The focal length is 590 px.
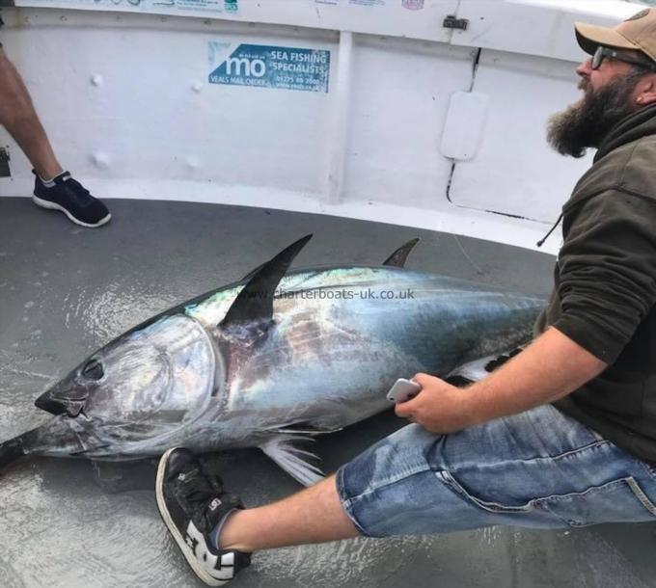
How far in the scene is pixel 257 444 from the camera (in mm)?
1843

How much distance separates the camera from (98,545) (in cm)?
165

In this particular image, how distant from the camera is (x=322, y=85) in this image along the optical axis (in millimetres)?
3104

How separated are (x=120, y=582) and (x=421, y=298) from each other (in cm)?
126

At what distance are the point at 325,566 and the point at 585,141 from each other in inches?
52.4

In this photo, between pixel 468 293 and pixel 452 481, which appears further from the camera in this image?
pixel 468 293

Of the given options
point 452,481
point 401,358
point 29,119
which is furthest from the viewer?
point 29,119

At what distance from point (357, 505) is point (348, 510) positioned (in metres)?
0.03

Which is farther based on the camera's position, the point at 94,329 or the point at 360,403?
the point at 94,329

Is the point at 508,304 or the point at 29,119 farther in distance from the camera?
the point at 29,119

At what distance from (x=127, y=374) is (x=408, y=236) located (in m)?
1.79

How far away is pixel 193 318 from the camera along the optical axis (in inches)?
74.4

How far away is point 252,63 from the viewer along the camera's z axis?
3078 mm

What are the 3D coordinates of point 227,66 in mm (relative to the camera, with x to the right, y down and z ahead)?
(-523, -1178, 3086)

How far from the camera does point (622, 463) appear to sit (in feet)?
4.31

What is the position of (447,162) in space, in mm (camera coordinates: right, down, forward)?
(643, -710, 3209)

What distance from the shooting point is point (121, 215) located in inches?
122

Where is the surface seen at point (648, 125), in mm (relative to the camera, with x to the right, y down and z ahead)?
(675, -354, 1251)

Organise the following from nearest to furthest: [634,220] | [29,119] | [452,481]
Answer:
1. [634,220]
2. [452,481]
3. [29,119]

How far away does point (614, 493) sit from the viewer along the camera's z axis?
134 cm

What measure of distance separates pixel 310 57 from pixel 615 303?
93.7 inches

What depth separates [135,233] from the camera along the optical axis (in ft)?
9.77

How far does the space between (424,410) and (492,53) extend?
216 cm
